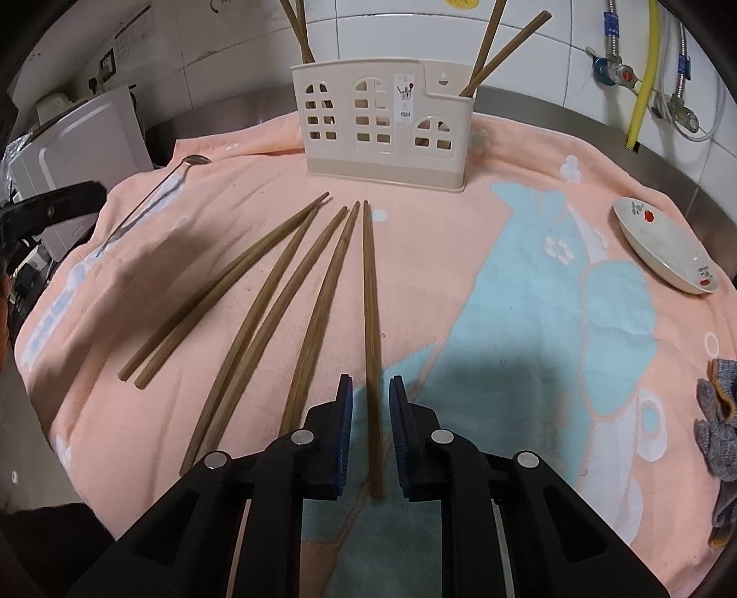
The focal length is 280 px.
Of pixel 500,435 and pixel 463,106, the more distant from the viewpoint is pixel 463,106.
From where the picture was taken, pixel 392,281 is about 190 mm away.
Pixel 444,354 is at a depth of 152 mm.
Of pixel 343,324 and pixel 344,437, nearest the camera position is pixel 344,437.
